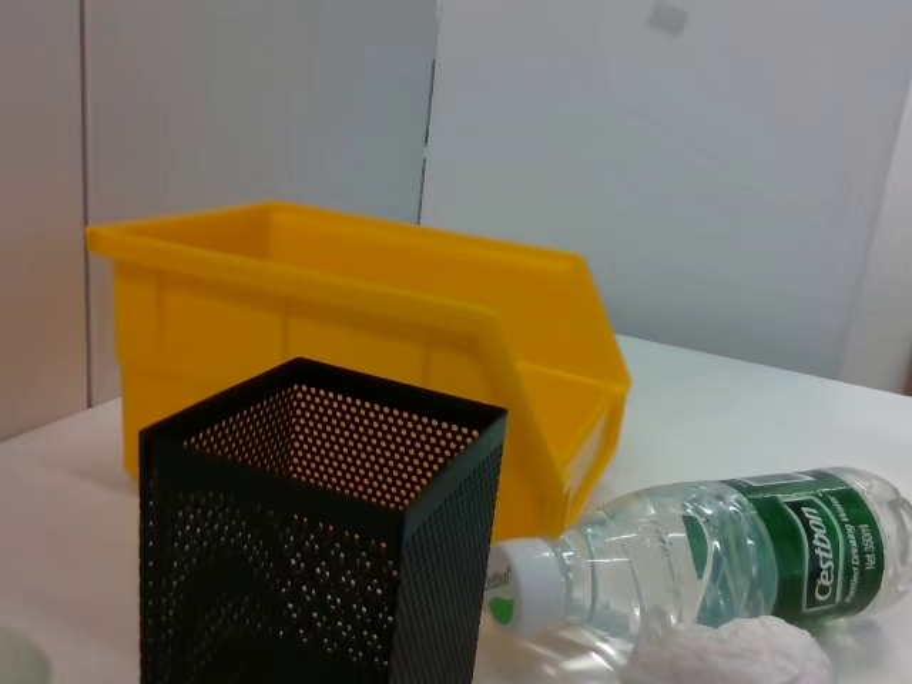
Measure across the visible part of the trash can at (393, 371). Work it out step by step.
True size ≈ 24.6 cm
Opposite edges: (116, 324), (623, 410)
Size in pixels = sqrt((623 - 116)^2 + (410 - 324)^2) = 514 px
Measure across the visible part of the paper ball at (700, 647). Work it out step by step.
True size ≈ 6.5 cm
Opposite edges: (633, 647), (821, 647)
Size in pixels = 821 - 633 = 188 px
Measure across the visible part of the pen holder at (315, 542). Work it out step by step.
True size ≈ 9.7 cm
Opposite edges: (140, 521), (492, 521)
Size in pixels = 492 - 140 = 352 px
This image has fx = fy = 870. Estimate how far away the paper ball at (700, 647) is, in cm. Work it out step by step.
Distance = focal length * true size / size in pixels = 870 * 6.5 / 188 = 30.1 cm
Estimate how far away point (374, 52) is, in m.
0.69
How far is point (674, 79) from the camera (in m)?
0.75
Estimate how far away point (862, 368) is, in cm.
100.4
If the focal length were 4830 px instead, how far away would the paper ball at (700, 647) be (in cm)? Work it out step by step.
Distance = focal length * true size / size in pixels = 4830 * 6.5 / 188 = 167.0 cm
